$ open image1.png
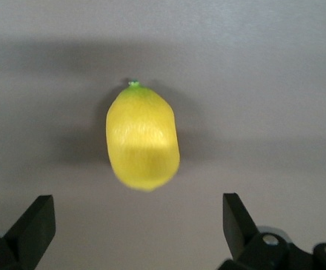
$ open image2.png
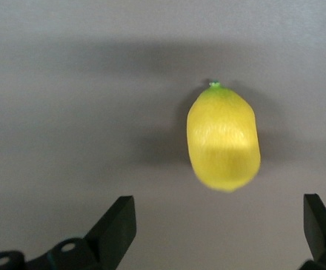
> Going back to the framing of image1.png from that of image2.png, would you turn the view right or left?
right
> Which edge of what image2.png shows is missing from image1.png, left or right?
left
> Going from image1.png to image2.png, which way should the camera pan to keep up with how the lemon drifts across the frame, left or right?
right
